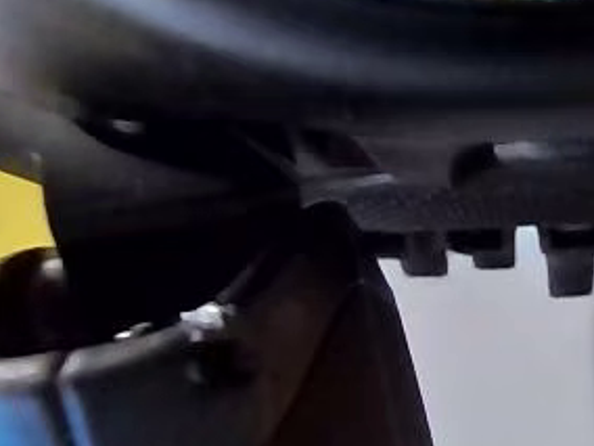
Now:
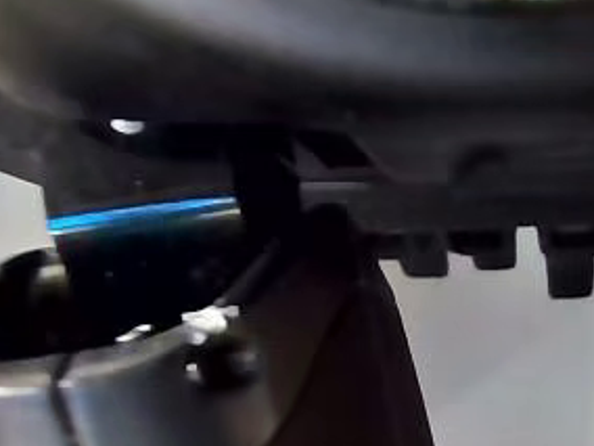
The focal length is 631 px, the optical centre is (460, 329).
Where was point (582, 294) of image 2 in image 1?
on the gripper
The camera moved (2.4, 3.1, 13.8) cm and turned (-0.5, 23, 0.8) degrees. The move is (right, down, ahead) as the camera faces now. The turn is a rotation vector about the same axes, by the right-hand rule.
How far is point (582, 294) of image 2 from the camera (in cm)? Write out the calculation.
Same point in image 1: it moves with the camera, so can't triangulate
Estimated depth: about 11.9 cm
